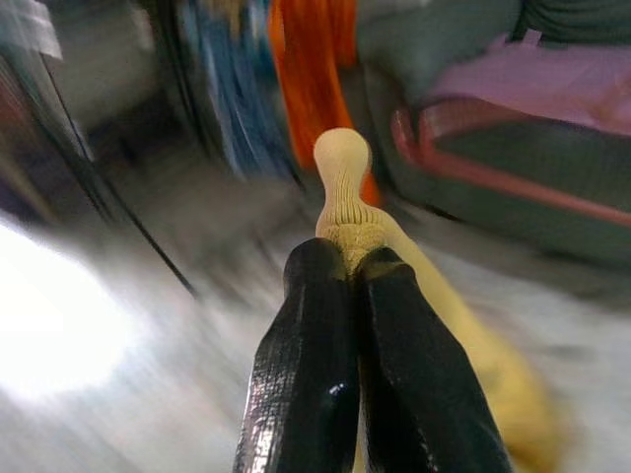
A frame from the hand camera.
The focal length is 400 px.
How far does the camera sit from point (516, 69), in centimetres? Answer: 92.1cm
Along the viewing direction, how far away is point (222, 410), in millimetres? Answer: 901mm
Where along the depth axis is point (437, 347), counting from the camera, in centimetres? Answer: 6.3cm
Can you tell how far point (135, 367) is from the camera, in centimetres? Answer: 106.1cm
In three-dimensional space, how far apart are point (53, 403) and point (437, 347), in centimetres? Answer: 126.9cm
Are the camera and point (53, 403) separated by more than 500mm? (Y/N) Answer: Y
